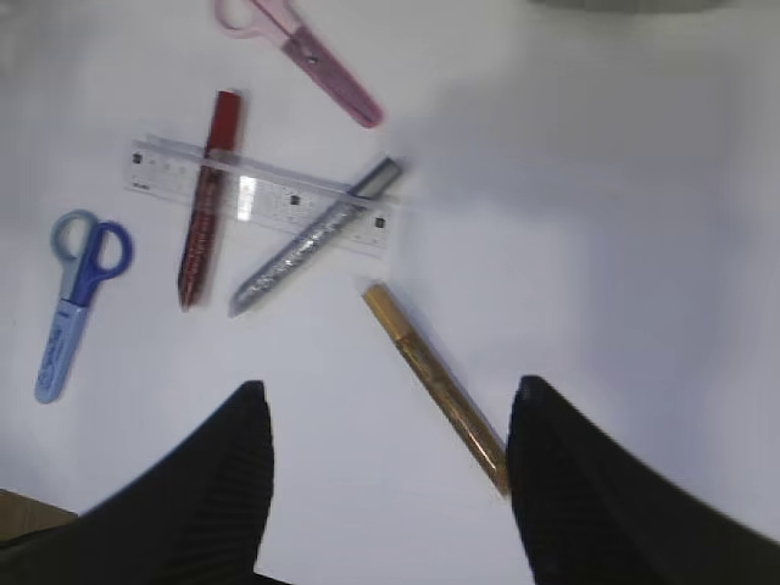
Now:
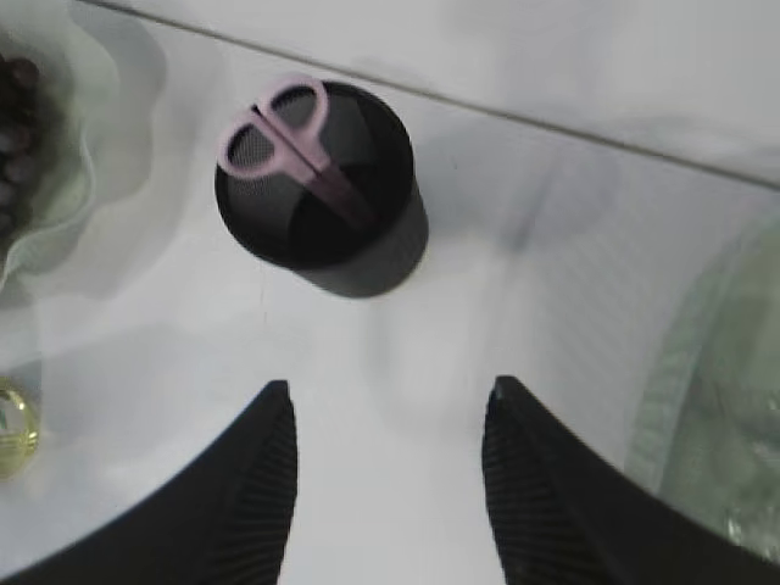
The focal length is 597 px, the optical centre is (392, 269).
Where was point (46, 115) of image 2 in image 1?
out of view
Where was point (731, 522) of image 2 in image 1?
out of view
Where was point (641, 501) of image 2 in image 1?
on the gripper
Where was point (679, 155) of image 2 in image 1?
out of view
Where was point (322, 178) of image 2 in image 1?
out of view
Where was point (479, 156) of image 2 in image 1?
out of view
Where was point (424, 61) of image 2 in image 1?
out of view
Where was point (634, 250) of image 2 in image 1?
out of view
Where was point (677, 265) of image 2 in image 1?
out of view
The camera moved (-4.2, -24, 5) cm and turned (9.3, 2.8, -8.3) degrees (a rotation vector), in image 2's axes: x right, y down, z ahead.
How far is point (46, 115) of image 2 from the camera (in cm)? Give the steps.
In image 1: out of view, so can't triangulate
Estimated depth: about 38.1 cm
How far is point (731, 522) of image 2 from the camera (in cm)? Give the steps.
In image 1: out of view, so can't triangulate
Estimated depth: about 28.2 cm
